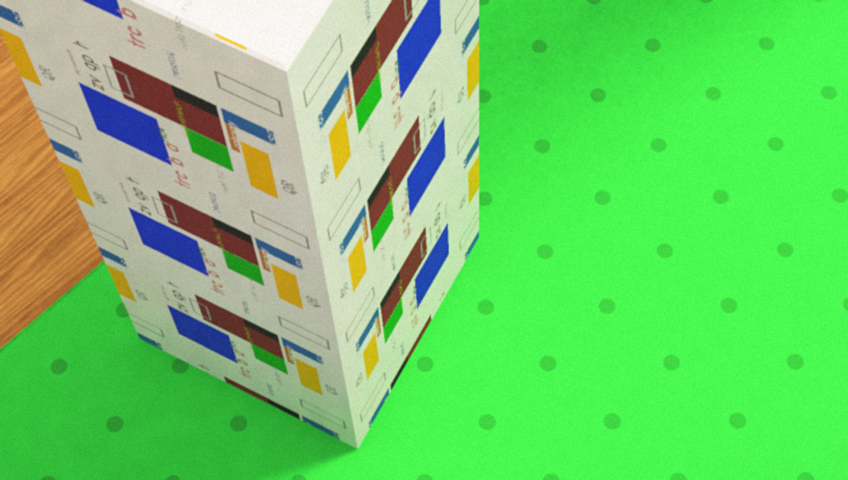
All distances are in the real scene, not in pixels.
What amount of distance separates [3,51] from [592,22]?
3.594 ft

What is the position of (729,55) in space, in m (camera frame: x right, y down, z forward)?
(0.096, -0.058, 0.562)

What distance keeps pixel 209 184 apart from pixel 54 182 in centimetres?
116.2

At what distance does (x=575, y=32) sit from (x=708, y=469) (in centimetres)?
14.8

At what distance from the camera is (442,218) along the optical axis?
482 millimetres

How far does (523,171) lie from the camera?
54.6 centimetres

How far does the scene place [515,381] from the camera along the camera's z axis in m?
0.517

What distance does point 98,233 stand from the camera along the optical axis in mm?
458

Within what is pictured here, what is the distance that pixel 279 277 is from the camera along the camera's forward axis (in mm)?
417

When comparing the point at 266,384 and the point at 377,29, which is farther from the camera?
the point at 266,384

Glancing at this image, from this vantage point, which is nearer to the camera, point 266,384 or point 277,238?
point 277,238

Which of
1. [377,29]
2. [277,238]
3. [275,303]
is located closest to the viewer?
[377,29]

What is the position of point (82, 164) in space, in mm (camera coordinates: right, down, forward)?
(-80, -18, 418)

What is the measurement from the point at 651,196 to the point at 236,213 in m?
0.184

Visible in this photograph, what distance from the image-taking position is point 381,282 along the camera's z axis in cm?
45.0

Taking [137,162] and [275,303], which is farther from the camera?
[275,303]

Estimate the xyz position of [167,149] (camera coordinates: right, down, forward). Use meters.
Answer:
(-0.055, -0.019, 0.382)

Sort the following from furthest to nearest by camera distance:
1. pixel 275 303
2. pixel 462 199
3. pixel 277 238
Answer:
1. pixel 462 199
2. pixel 275 303
3. pixel 277 238

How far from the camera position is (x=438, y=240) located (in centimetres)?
48.9

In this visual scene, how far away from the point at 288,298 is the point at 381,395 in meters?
0.089

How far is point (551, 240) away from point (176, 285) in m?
0.126

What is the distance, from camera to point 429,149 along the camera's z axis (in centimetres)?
43.7

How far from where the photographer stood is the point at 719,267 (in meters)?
0.531
